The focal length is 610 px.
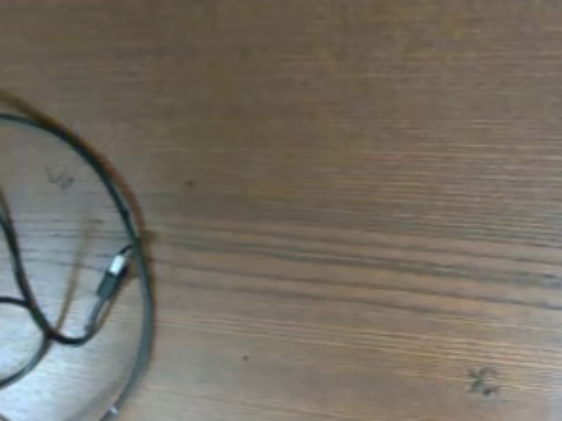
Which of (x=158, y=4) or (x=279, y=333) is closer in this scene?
(x=158, y=4)

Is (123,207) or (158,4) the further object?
(123,207)

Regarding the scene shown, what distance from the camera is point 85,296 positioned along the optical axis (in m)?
0.335

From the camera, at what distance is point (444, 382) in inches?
11.14

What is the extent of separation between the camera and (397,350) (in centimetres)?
28.5

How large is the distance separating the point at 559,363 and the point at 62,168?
0.831 feet

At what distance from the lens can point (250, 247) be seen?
292 millimetres

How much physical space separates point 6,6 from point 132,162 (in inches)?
3.60

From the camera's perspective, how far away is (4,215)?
0.333 meters

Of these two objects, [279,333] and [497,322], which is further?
[279,333]

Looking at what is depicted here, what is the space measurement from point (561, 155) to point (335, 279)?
0.360 feet

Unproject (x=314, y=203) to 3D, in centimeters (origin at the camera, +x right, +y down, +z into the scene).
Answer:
(1.5, -0.3, 27.4)

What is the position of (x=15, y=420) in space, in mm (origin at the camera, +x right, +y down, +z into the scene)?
(-172, 136, 389)

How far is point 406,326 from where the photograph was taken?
28.0 cm

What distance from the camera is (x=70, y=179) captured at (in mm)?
312

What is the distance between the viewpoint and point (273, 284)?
0.295 m

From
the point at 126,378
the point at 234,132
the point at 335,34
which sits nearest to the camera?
the point at 335,34

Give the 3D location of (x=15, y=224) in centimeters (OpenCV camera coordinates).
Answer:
(-14.4, 0.8, 33.3)

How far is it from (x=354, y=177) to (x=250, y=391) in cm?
13.3

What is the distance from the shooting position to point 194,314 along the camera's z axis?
12.44 inches

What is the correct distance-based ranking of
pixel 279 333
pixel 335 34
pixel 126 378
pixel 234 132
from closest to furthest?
pixel 335 34 < pixel 234 132 < pixel 279 333 < pixel 126 378

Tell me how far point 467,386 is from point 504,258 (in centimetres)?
6.7

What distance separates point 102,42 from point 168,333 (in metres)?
0.150
